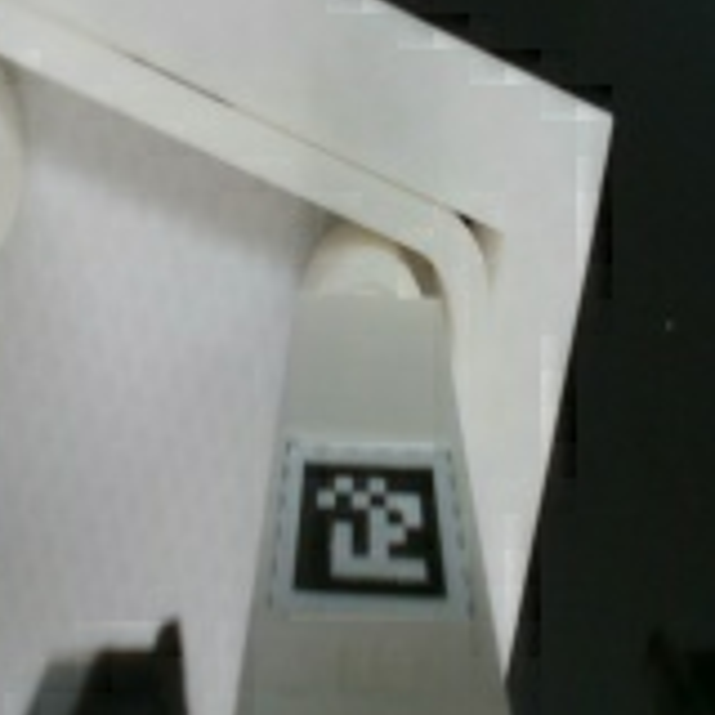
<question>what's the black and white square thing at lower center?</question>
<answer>A printed fiducial marker tag</answer>
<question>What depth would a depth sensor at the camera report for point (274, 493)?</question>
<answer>0.100 m</answer>
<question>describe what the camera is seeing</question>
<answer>A grey block with a square black-and-white marker sits in the corner of a white angular structure with a raised rim, against a dark background.</answer>
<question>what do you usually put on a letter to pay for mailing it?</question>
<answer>A postage stamp</answer>
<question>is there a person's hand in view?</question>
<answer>No, there's no hand in view.</answer>
